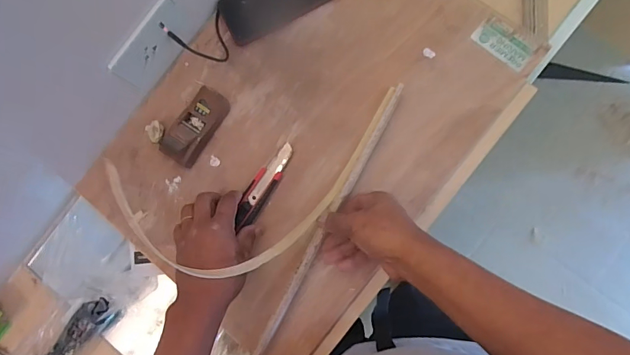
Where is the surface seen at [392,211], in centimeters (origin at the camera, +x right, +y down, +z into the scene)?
(8.0, 3.5, 42.5)

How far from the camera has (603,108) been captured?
127.4 centimetres

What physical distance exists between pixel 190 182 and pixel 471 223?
39.51 inches

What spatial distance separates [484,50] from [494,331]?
1.149 feet

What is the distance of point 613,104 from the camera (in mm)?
1270

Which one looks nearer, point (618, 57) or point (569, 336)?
point (569, 336)

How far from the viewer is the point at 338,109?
0.538m

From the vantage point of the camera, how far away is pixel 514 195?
50.11 inches

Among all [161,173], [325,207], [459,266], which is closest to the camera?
[459,266]

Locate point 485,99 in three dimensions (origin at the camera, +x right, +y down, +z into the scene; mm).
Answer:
(215, -99, 523)

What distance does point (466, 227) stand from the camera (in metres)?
1.286

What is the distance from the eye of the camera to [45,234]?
0.553m

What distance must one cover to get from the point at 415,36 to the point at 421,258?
0.303 metres

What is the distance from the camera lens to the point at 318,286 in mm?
508

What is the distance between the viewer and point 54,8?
49.8 centimetres

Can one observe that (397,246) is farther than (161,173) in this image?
No

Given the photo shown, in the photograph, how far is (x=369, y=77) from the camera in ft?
1.764

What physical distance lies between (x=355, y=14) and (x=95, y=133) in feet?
1.393

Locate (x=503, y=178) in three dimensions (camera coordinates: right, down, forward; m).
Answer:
(0.575, 0.003, 1.272)

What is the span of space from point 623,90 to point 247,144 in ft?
4.152

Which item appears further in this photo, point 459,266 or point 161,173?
point 161,173

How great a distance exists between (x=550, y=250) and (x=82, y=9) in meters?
1.335

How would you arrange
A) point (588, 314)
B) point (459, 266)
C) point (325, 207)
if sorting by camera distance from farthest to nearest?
point (588, 314)
point (325, 207)
point (459, 266)
